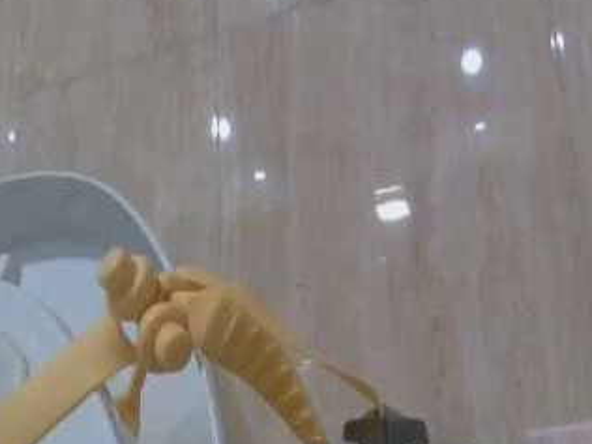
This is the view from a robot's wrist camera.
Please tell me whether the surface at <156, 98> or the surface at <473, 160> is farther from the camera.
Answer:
The surface at <156, 98>.
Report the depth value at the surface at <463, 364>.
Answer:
0.515m.
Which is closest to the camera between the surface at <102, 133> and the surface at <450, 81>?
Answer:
The surface at <450, 81>.
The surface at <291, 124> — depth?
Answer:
0.639m.
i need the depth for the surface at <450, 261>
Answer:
0.541m.
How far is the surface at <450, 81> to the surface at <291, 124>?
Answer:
0.166m.
